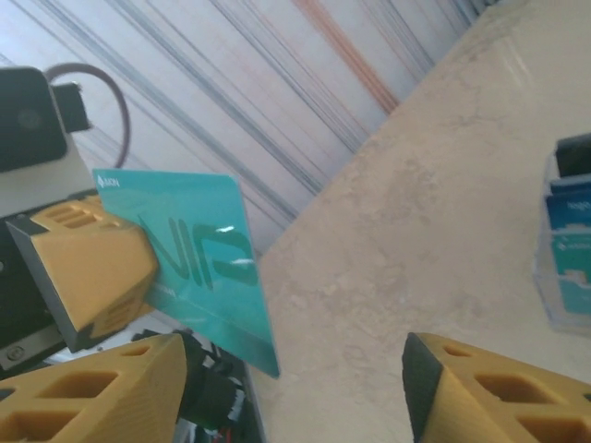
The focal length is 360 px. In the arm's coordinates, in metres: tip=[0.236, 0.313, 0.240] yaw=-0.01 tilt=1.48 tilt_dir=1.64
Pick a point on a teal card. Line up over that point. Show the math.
Teal card: at (199, 264)
Where the gripper would land: (296, 350)
Offset right in the image: about -0.010 m
Offset up in the image: about 0.017 m
Image right, in the arm's axes = (cos(yaw), sin(yaw)) = (cos(-0.01), sin(-0.01)) = (1.000, -0.010)
Image up, in the arm's axes = (-sin(yaw), cos(yaw)) = (0.010, 1.000)
Move = offset right * image right + offset up * image up = -0.010 * (1.000, -0.010) + 0.017 * (0.010, 1.000) = (-0.010, 0.017) m
Goal = tip + move = (0.236, 0.313) + (-0.010, 0.017) = (0.226, 0.330) m
Length of the move = sqrt((-0.010)^2 + 0.017^2) = 0.01972 m
Lined up to begin with (within 0.02 m)? 0.01972 < 0.02, so yes
